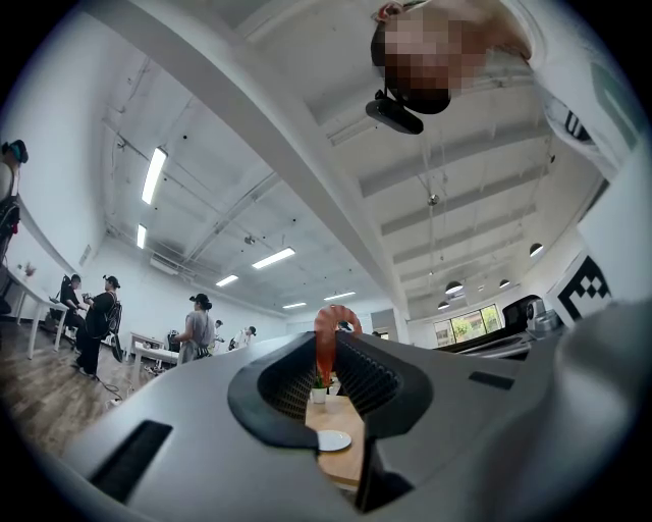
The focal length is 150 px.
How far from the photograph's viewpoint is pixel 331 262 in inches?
195.10

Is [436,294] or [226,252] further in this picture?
[436,294]

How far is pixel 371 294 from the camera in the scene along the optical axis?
6124 mm

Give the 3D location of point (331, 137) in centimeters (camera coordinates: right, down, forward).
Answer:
(8.7, -163.4, 176.1)

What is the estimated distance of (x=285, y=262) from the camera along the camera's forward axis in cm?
484.9

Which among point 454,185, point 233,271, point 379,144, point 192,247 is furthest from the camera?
point 233,271

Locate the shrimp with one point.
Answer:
(326, 347)

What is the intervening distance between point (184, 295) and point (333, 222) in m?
5.478

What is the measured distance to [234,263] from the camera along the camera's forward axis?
185.42 inches

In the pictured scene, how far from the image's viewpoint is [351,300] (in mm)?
6365

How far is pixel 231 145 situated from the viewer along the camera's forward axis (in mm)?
1765

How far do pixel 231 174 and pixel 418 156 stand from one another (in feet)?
10.562

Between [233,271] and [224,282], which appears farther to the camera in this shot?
[233,271]

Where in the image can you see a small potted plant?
(319, 388)

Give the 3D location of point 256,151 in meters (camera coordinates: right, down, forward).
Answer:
(-0.452, -0.702, 0.843)

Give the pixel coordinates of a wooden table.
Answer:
(341, 465)

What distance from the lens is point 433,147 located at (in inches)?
78.01

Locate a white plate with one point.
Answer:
(332, 439)

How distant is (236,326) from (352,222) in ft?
19.146

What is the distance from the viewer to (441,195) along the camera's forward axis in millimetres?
2814

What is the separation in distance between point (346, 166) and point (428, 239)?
3.437 meters
